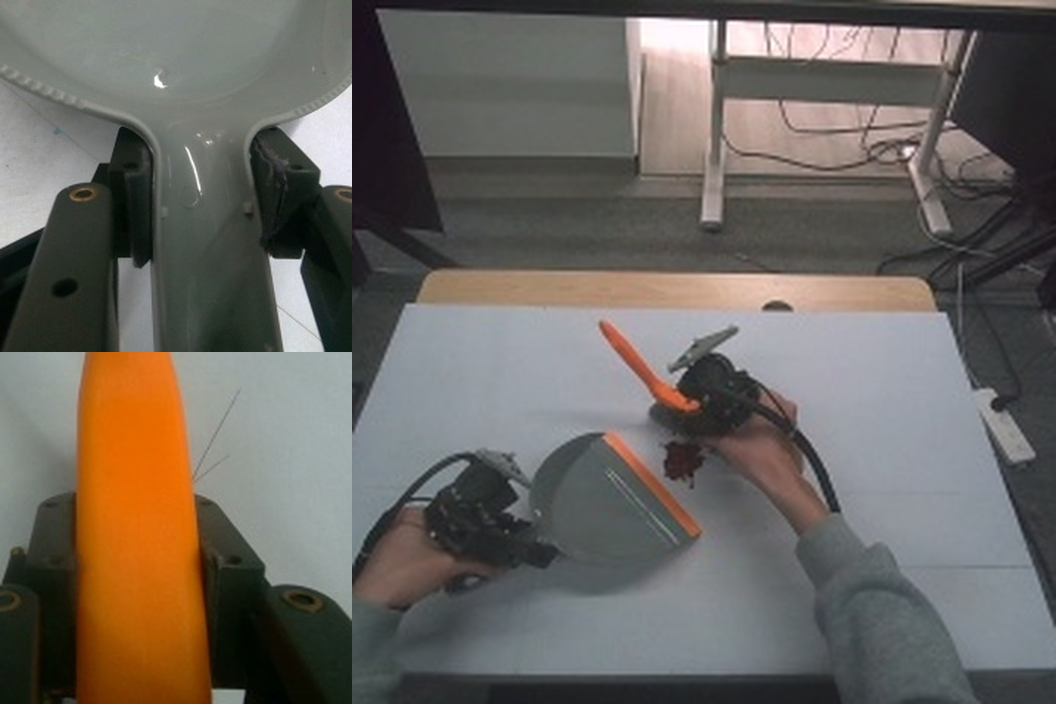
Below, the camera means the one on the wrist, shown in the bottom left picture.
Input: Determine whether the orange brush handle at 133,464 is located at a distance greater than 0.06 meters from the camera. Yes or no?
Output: Yes
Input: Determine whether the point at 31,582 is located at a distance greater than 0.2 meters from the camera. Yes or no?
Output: No
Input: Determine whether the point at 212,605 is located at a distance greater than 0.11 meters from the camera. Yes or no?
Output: No
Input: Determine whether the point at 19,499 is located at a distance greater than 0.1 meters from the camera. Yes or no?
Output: Yes
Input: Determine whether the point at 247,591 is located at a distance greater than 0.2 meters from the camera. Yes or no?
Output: No
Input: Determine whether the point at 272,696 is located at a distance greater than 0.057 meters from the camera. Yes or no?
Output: Yes
